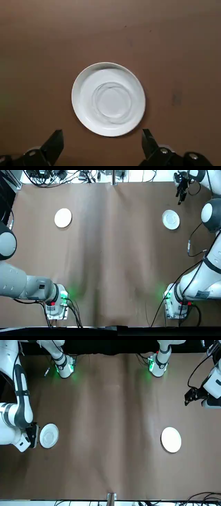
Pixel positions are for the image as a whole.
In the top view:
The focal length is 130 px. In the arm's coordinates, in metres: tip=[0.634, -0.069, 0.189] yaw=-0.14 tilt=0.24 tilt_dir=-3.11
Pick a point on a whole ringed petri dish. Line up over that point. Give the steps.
Whole ringed petri dish: at (108, 99)
Going straight down, the gripper lands at: (124, 94)
Offset right in the image ≈ -0.041 m
Offset up in the image ≈ -0.013 m
Image right, in the arm's axes = (cos(yaw), sin(yaw)) = (cos(-0.14), sin(-0.14)) = (0.990, -0.140)
Image up, in the arm's axes = (-sin(yaw), cos(yaw)) = (0.140, 0.990)
Move = offset right × image right + offset up × image up = -0.041 × (0.990, -0.140) + (-0.013) × (0.140, 0.990) = (-0.042, -0.007) m
Target = tip + move = (0.634, -0.069) + (-0.042, -0.007) = (0.592, -0.076) m
Length of the move = √((-0.042)² + (-0.007)²) = 0.043 m
Lined up before moving (within 0.02 m)? 0.043 ≥ 0.02, so no
